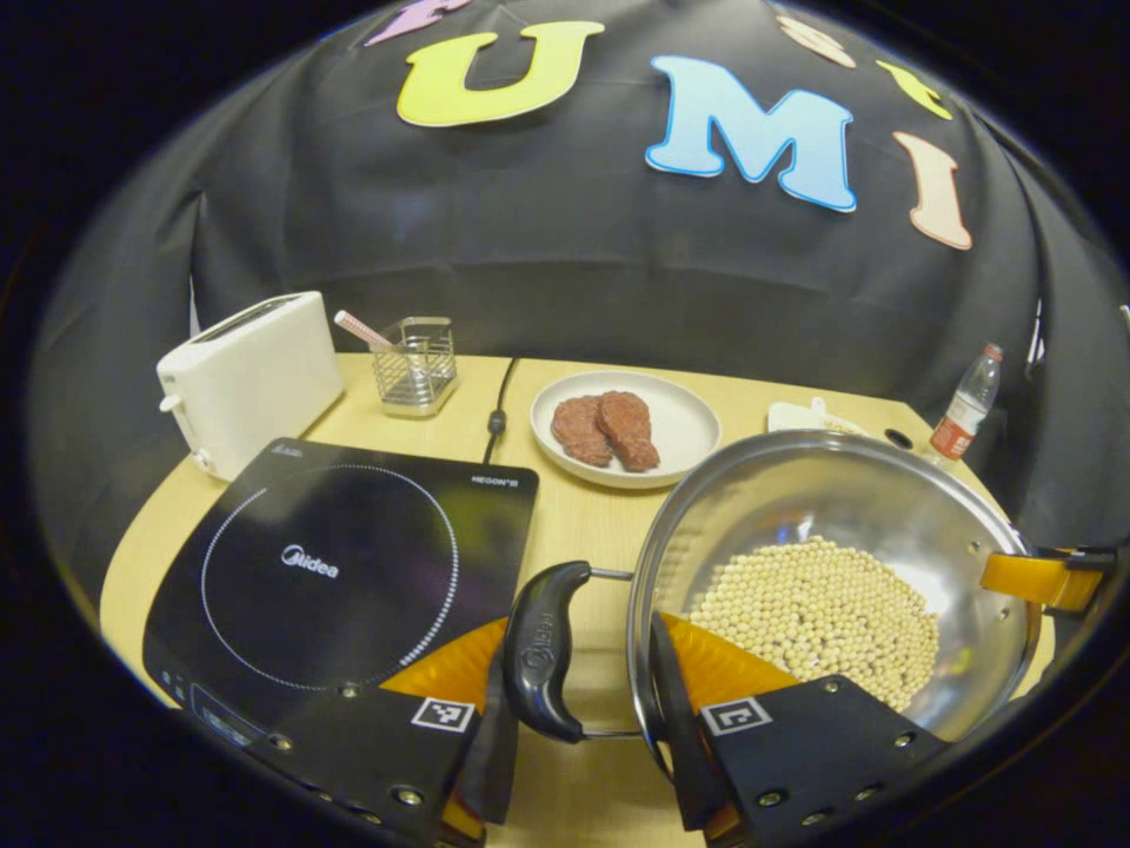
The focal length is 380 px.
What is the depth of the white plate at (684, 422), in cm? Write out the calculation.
Real span ≈ 21.6 cm
Opposite edges: (532, 429), (719, 429)
Span in the image = 719 - 532 = 187 px
Distance from the camera = focal length * real span / span in the image = 380 * 21.6 / 187 = 43.9 cm
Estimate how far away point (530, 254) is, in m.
0.525
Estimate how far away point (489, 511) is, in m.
0.249
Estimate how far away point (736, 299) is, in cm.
56.5
